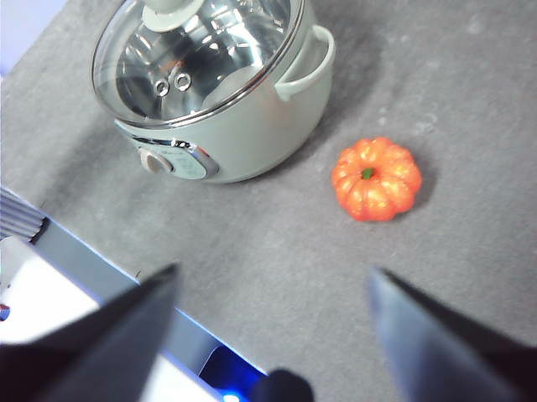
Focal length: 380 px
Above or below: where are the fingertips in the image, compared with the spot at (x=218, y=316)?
Above.
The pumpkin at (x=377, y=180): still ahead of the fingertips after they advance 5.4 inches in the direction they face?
Yes.
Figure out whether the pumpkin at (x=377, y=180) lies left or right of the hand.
Right.
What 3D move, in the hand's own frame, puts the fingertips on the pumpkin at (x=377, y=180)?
3.7 inches right, 1.4 inches down, 8.4 inches forward.
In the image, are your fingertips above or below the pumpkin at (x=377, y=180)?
Below.
